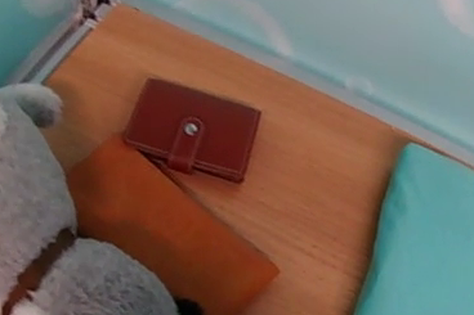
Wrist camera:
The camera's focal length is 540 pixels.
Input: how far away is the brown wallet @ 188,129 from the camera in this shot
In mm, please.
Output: 441 millimetres.
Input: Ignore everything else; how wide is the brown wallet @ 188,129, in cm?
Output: I'd put it at 10.4 centimetres.
